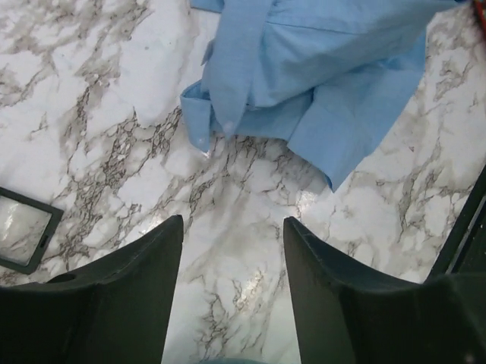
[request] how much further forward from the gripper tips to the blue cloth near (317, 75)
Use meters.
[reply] approximately 0.169 m
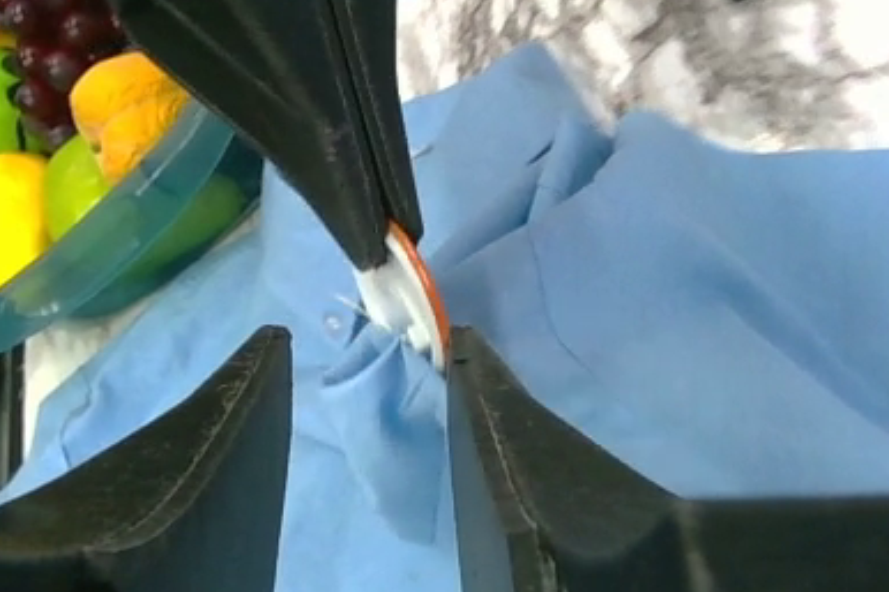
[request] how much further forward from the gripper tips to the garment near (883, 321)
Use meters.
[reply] approximately 0.069 m
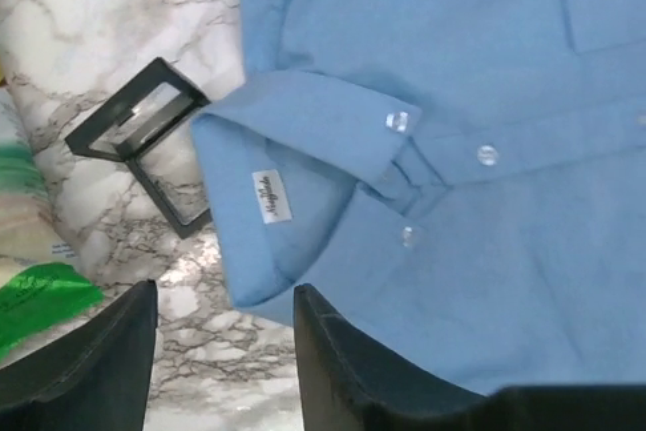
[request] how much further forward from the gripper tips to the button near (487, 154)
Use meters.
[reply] approximately 0.154 m
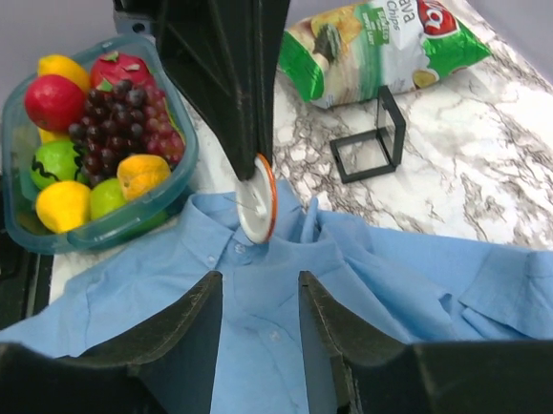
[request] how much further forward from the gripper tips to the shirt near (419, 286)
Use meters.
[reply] approximately 0.077 m
